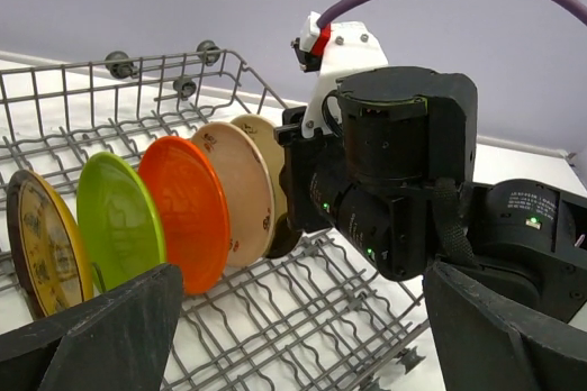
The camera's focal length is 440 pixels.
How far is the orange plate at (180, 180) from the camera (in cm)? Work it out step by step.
Actual span ≈ 14.1 cm
Edge pixels: (165, 136), (214, 283)
Apparent span = √((214 − 165)² + (283 − 136)²) = 155 px
Distance = focal length × actual span ÷ apparent span = 440 × 14.1 ÷ 155 = 40.0 cm
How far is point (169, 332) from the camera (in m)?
0.14
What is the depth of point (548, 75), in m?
0.78
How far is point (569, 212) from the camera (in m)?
0.24
